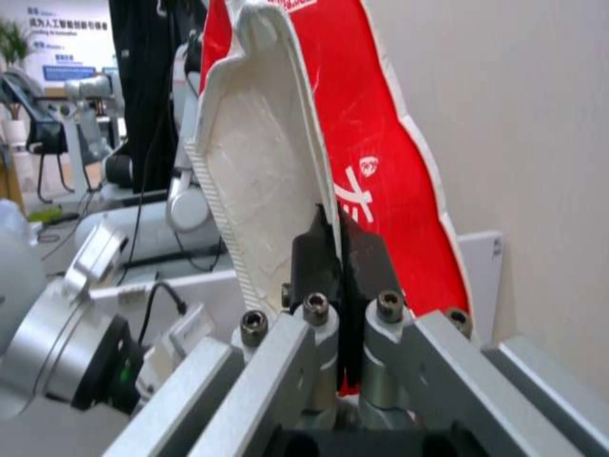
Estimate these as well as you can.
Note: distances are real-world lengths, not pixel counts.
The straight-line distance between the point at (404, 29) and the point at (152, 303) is 106.5 centimetres.
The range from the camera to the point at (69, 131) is 217.3 centimetres.
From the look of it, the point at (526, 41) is 67.9 centimetres from the camera.
